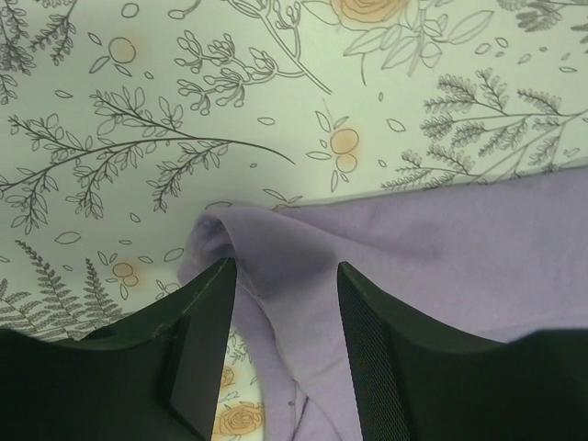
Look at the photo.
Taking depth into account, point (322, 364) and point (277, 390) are 3.6cm apart.
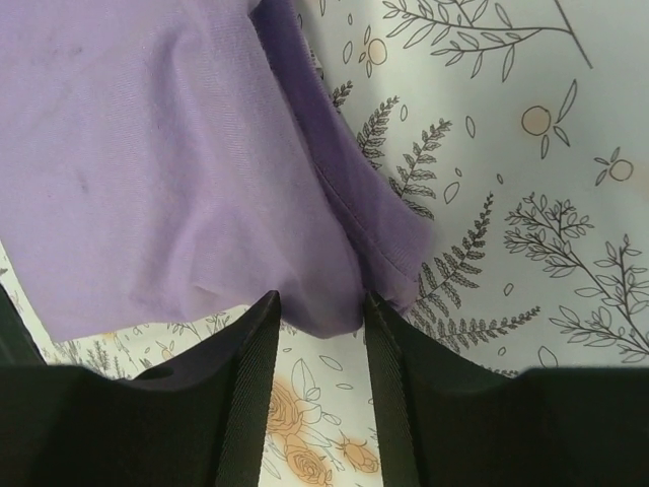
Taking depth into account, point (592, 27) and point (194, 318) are 18.1cm apart.
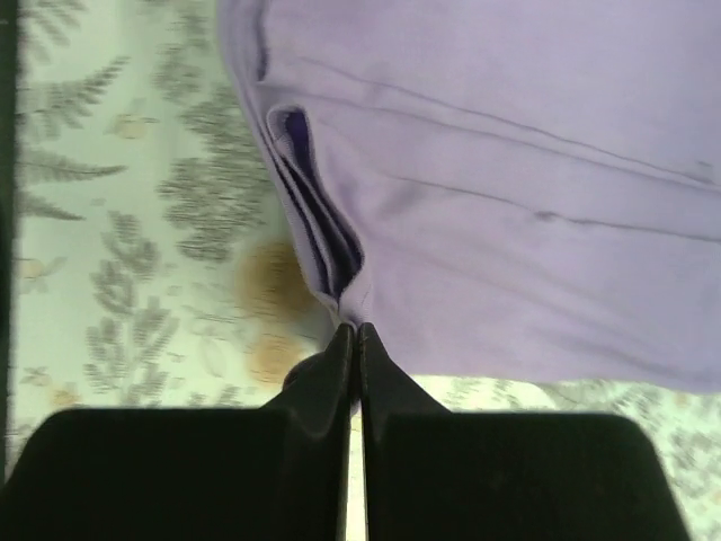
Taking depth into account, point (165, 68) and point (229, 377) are 14.4cm apart.
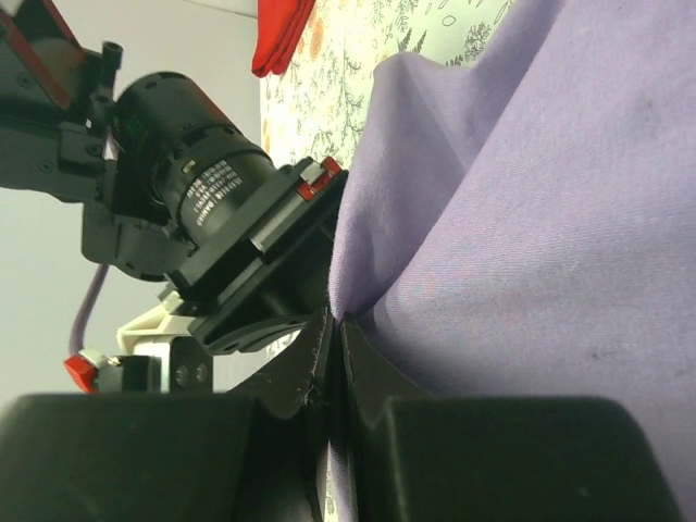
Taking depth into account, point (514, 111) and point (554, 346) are 8.2cm apart.
